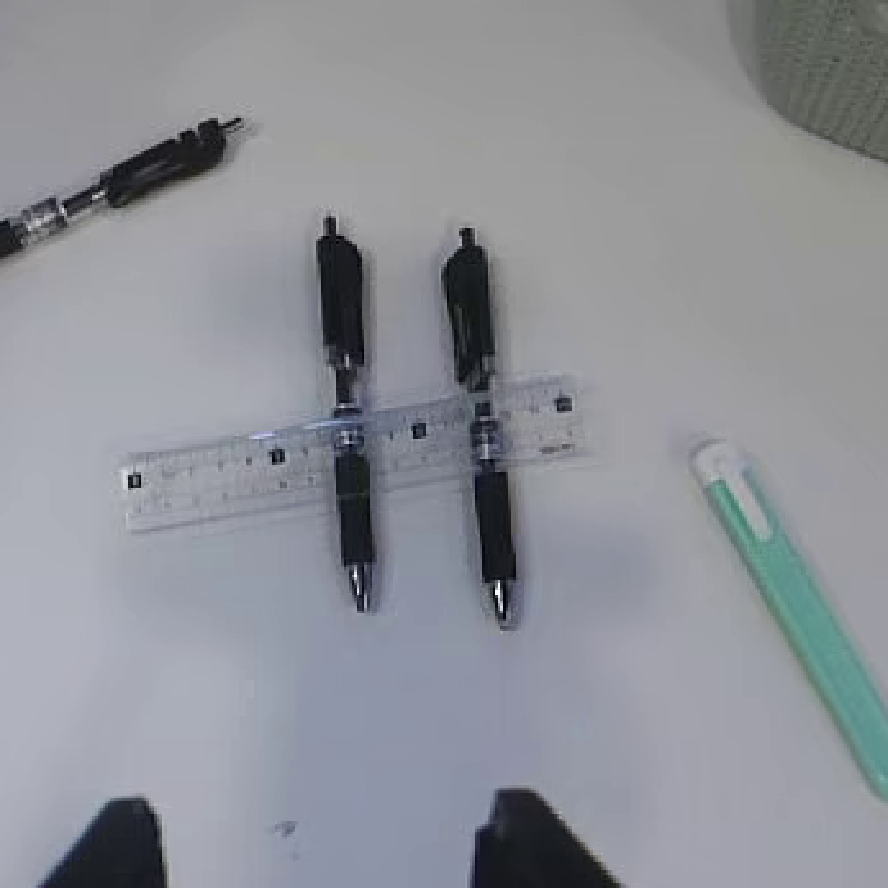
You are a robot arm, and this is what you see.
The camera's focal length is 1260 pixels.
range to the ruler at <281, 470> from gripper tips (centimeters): 32.3
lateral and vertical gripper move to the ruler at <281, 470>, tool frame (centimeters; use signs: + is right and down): -0.4, 7.8
